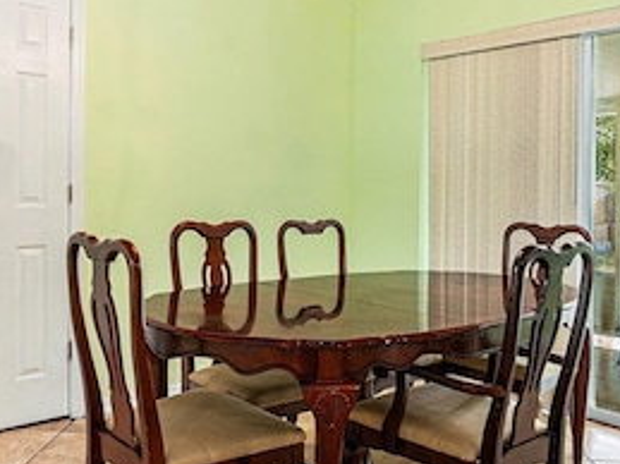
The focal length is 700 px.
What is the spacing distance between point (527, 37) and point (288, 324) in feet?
8.07

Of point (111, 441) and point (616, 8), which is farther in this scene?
point (616, 8)

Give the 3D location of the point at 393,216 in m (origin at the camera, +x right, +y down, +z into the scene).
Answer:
(0.50, -0.10, 4.41)

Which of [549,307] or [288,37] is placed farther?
[288,37]

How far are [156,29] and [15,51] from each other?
0.78 metres

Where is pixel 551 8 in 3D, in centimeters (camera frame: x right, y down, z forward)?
(121, -114, 363)

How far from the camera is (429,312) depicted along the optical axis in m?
2.20

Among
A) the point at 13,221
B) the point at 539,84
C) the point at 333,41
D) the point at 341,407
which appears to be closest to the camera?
the point at 341,407

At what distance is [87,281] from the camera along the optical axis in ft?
10.5

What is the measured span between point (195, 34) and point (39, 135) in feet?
3.49

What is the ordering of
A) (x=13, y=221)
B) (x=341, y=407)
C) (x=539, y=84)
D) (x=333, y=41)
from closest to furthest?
(x=341, y=407), (x=13, y=221), (x=539, y=84), (x=333, y=41)

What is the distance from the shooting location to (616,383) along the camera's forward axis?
3841 millimetres

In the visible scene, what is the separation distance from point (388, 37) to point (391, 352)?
296 centimetres

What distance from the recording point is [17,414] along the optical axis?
3175 mm

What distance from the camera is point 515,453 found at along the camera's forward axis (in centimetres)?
203

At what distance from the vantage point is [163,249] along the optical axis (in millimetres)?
3671

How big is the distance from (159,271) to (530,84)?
2.18 meters

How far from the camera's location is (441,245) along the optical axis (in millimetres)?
4206

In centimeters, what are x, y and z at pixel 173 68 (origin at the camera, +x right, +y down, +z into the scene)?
(-74, -88, 366)

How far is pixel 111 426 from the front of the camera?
6.57 ft

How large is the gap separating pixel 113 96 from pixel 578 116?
2.31 meters

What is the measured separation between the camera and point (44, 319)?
3.24 metres
